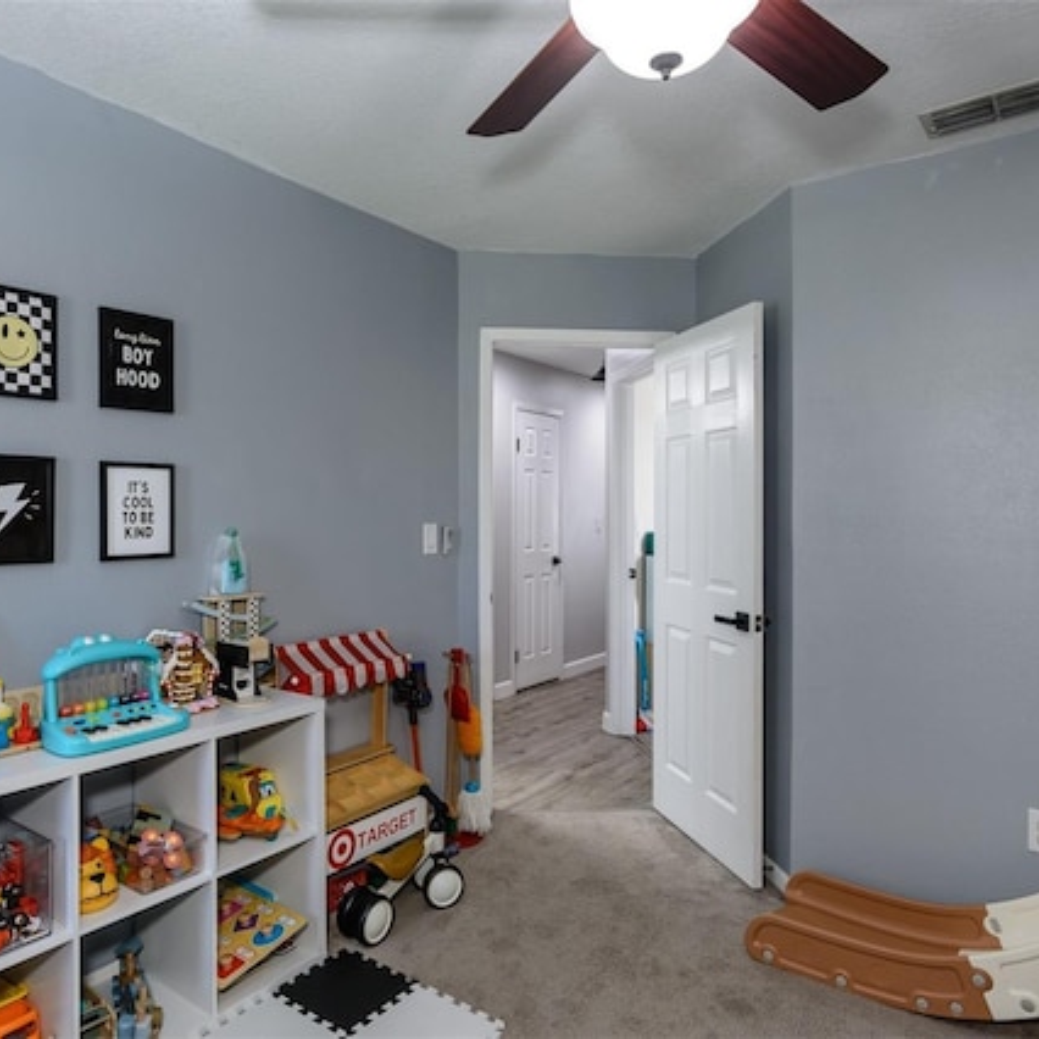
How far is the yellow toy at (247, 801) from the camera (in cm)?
220.7
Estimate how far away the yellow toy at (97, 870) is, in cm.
184.6
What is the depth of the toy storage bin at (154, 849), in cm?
197.5
